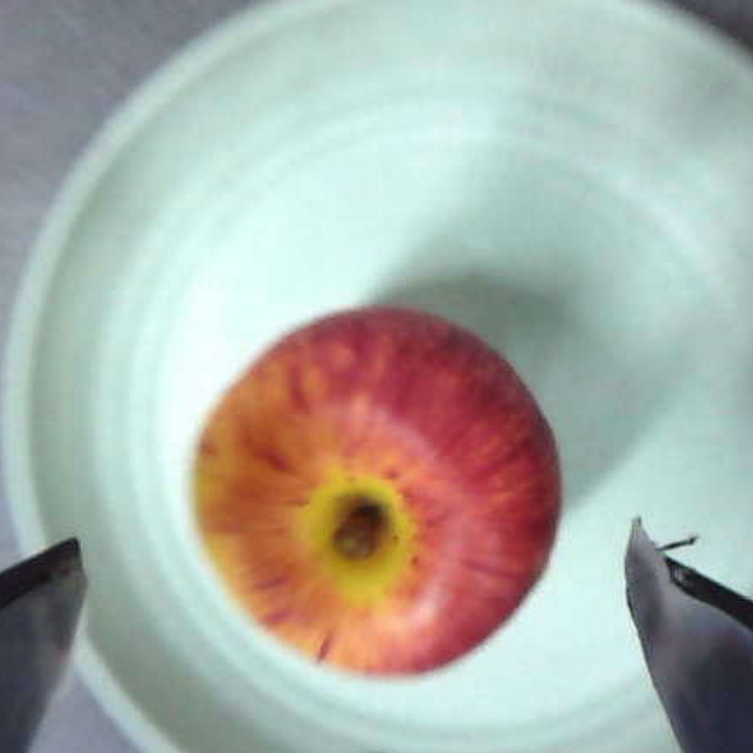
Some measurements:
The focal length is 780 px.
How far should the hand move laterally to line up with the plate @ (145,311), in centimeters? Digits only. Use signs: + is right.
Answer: -5.7
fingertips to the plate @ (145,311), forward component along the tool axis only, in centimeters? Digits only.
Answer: 8.4
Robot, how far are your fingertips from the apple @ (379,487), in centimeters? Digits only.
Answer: 1.4
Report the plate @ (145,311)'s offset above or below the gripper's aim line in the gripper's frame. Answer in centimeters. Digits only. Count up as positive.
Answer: 2.4
